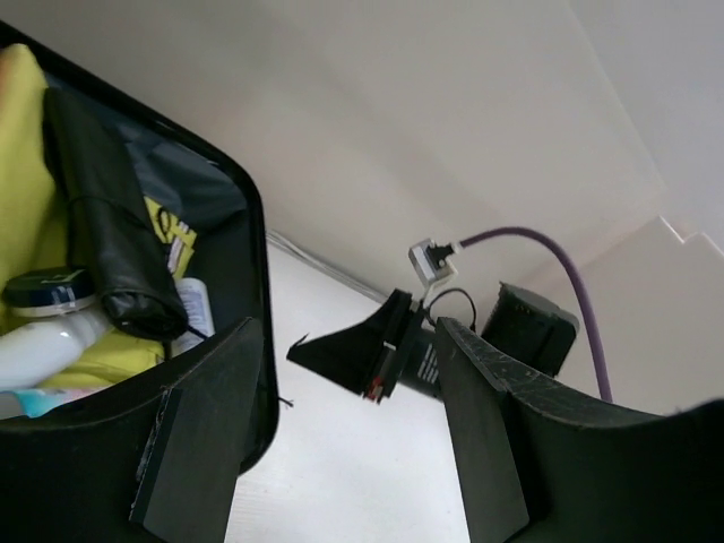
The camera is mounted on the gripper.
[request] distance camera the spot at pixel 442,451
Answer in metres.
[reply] That's 0.772 metres.
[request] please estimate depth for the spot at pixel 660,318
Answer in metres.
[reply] It's roughly 0.822 metres from the lens.
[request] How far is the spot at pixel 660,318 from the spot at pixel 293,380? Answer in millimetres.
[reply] 689 millimetres
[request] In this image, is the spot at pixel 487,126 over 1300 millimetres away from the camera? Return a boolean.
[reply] False
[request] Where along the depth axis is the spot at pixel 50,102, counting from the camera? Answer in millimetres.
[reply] About 392 millimetres from the camera.
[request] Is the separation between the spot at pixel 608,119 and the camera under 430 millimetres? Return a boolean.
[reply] False
